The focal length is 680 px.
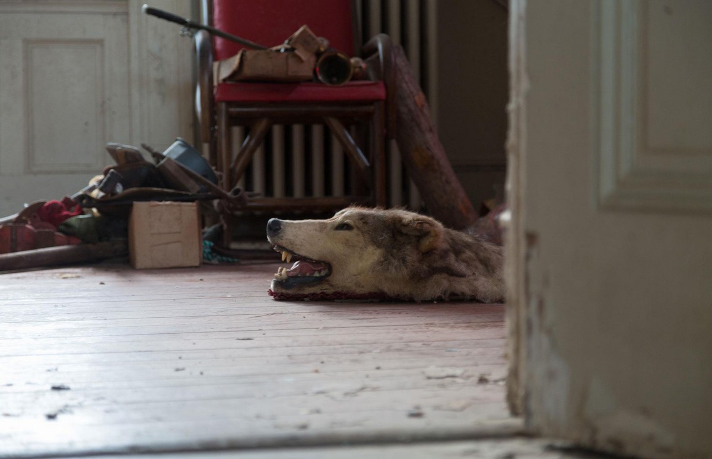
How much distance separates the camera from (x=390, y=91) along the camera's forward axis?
3.74 m

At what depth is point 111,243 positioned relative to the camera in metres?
3.52

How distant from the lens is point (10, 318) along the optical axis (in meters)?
1.97

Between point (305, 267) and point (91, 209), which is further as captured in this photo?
point (91, 209)

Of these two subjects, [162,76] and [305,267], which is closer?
[305,267]

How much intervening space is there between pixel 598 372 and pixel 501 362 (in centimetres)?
50

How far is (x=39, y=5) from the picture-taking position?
4.79 metres

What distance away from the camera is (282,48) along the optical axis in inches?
138

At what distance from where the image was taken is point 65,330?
1.78 m

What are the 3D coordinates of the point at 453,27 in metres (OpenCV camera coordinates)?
(0.74, -1.54, 5.18)

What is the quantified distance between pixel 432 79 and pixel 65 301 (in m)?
3.30

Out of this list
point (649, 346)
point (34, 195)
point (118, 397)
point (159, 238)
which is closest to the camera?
point (649, 346)

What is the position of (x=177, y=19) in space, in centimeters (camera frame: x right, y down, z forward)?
(-100, -117, 379)

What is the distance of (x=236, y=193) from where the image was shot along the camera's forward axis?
3.63 metres

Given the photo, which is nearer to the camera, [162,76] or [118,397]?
[118,397]

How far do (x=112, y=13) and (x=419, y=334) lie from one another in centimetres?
411

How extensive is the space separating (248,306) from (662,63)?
153cm

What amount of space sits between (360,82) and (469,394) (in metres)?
2.79

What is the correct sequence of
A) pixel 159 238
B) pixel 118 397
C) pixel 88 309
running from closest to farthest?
pixel 118 397 → pixel 88 309 → pixel 159 238

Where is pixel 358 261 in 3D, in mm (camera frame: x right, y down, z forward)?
(7, 109, 2281)

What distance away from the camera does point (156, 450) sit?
0.90m

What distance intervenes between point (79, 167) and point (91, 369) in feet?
12.7

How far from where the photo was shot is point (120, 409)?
1082 millimetres
